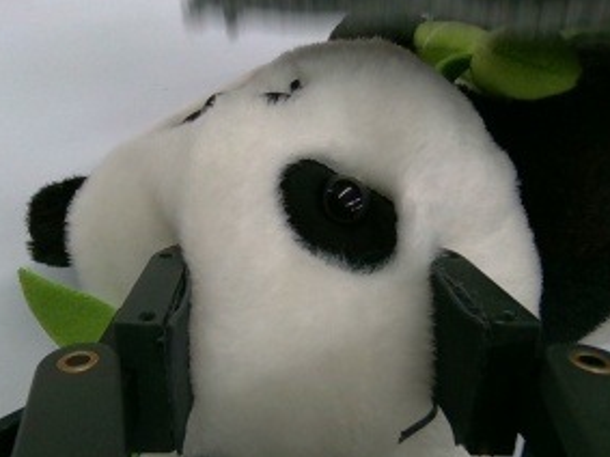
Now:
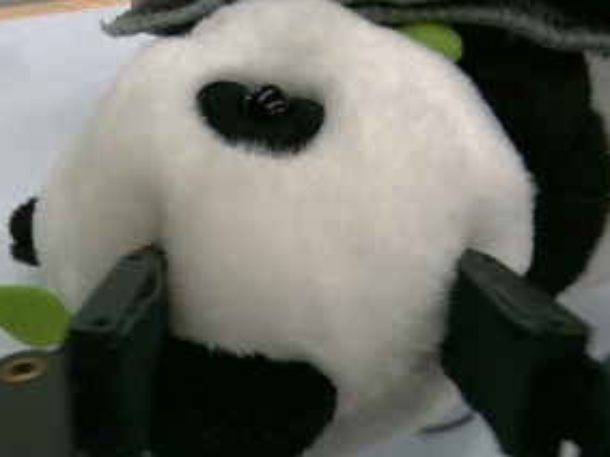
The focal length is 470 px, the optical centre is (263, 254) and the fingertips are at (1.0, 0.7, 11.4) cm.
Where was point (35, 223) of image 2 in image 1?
[70, 222]
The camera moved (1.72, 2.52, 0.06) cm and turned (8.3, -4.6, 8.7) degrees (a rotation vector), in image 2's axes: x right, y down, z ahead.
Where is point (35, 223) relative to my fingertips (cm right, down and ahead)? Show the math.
Same point in image 1: (70, 222)
Lens distortion: small
Without the rotation = (70, 222) rotated by (-8.3, 4.6, -8.7) degrees = (114, 316)
Shift in y = 316 - 223 = 93 px
Pixels from centre = 316 - 254 = 62 px
Depth = (focal length * move down - pixels from centre * move ahead) / shift = (470 * 2.52 - 62 * 0.06) / 93 = (1184.4 - 3.72) / 93 = 1180.68 / 93 = 12.7 cm
Right of the camera = (x - centre x) * depth / focal length = (35 - 263) * 12.7 / 470 = -6.2 cm
Down from the camera = (y - centre y) * depth / focal length = (223 - 254) * 12.7 / 470 = -0.8 cm
Offset = (right, down, depth) - fingertips = (-6.2, -0.8, 12.7) - (1.0, 0.7, 11.4) = (-7.2, -1.5, 1.3) cm
Would closing now pinch that exact spot? no
